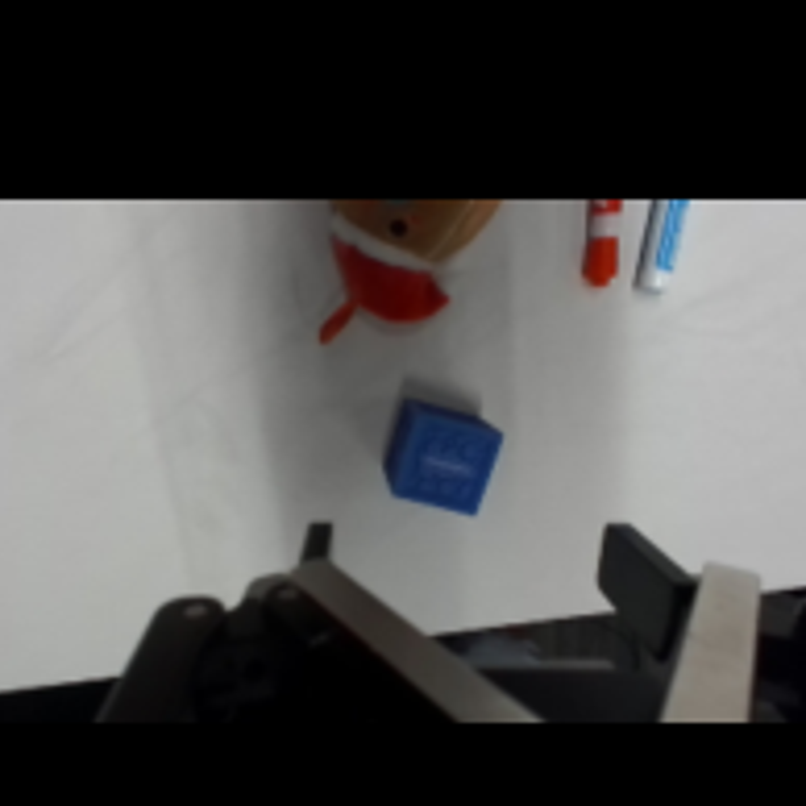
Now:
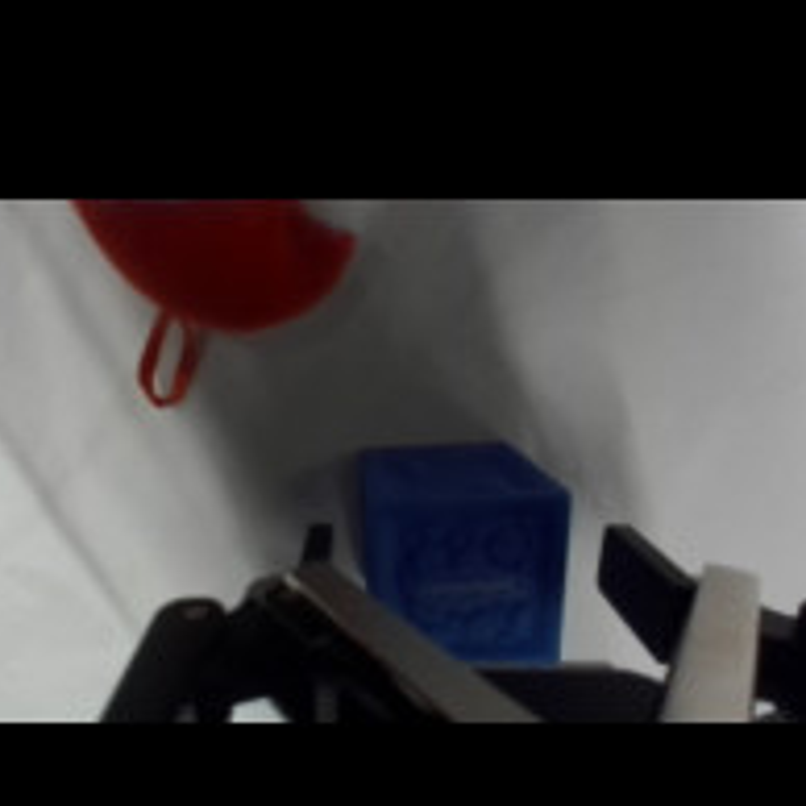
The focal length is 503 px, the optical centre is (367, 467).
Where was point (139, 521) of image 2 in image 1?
[279, 397]
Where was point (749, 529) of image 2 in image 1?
[578, 499]
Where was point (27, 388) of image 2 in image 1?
[252, 312]
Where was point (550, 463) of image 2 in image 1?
[491, 432]
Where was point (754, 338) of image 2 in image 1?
[600, 401]
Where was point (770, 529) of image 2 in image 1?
[588, 502]
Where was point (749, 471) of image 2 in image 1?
[584, 467]
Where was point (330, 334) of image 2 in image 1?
[408, 335]
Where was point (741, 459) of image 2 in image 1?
[582, 460]
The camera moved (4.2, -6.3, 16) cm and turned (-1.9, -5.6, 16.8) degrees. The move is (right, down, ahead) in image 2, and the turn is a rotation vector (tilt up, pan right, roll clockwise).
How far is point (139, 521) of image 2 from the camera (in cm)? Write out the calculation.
Match in image 1: (279, 397)
Lens distortion: small
Without the rotation = (279, 397) rotated by (1.9, 5.6, -16.8) degrees = (309, 402)
Shift in x = 309 - 139 = 170 px
Pixels from centre = 309 - 367 = -58 px
Depth = (focal length * move right - pixels from centre * move ahead) / shift = (503 * 4.2 - (-58) * 16) / 170 = (2112.6 - (-928)) / 170 = 3040.6 / 170 = 17.9 cm
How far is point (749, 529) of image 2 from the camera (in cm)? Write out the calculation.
Match in image 1: (578, 499)
Lens distortion: small
Without the rotation = (578, 499) rotated by (1.9, 5.6, -16.8) degrees = (636, 411)
Shift in y = 411 - 529 = -118 px
Pixels from centre = 411 - 467 = -56 px
Depth = (focal length * move down - pixels from centre * move ahead) / shift = (503 * (-6.3) - (-56) * 16) / (-118) = (-3168.9 - (-896)) / (-118) = -2272.9 / (-118) = 19.3 cm
